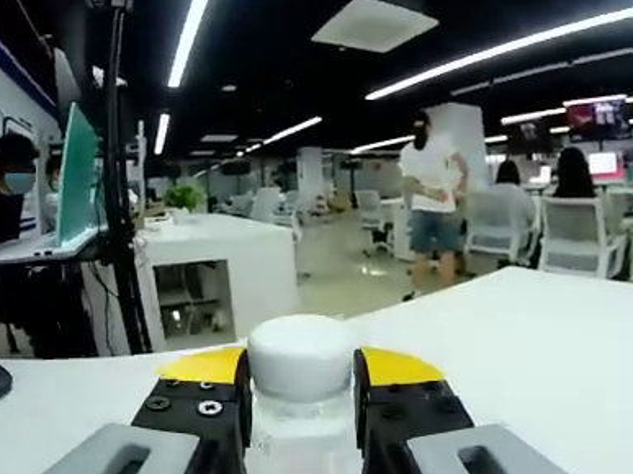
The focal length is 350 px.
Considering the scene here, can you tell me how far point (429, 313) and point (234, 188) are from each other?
492.8cm

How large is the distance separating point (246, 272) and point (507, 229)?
91.36 inches

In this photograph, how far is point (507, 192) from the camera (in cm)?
277.4

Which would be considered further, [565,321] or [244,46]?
[244,46]

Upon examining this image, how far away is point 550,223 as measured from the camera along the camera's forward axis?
1945mm

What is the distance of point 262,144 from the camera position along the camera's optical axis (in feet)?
17.095

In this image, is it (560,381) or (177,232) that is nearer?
(560,381)

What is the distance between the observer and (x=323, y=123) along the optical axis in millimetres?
5268

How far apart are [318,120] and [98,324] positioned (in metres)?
4.656

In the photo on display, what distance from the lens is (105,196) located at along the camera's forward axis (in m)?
0.651

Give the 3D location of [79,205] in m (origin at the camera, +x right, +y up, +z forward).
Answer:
(-0.492, 0.053, 0.597)

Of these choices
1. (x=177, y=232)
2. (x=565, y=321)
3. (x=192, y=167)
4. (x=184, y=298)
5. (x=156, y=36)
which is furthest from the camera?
(x=192, y=167)

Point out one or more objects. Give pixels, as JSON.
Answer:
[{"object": "white table", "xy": [592, 355]}, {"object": "clear water bottle", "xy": [301, 451]}]

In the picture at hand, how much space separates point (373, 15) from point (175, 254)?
270.0 cm

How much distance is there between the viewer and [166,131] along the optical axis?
487.3 centimetres

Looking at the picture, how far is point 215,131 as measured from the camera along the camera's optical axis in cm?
518.7

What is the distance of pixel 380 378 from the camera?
0.300 feet

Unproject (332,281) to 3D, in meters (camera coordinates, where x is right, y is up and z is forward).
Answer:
(0.178, -0.484, 3.703)
